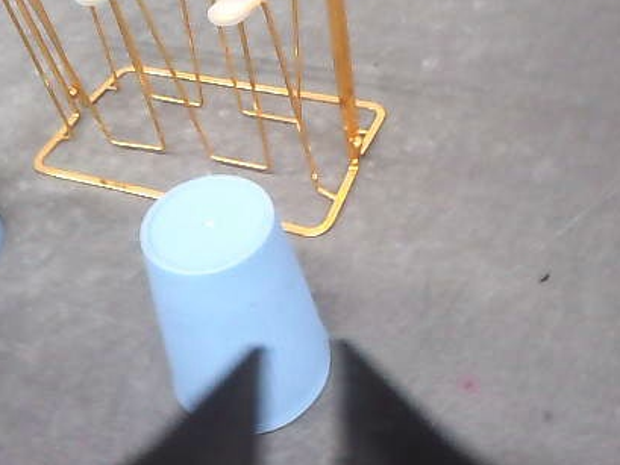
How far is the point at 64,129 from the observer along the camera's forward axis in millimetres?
508

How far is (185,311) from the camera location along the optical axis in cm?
27.9

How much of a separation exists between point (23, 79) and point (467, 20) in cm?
36.6

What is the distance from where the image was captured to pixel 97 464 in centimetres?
33.0

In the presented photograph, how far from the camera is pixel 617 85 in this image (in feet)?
1.516

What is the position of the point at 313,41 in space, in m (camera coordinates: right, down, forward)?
(0.002, -0.155, 0.549)

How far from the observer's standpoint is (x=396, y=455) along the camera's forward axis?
0.086 m

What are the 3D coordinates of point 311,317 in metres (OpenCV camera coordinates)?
(0.001, 0.039, 0.320)

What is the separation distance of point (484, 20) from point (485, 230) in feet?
0.718

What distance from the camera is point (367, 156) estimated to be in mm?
447

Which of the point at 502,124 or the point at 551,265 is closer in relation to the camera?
the point at 551,265

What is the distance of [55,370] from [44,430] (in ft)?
0.113

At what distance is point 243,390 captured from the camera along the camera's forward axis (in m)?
0.107

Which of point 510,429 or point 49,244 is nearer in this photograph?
point 510,429

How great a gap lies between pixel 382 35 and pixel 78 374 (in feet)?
1.117

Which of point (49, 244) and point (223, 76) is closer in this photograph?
point (49, 244)

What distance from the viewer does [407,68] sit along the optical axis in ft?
1.656
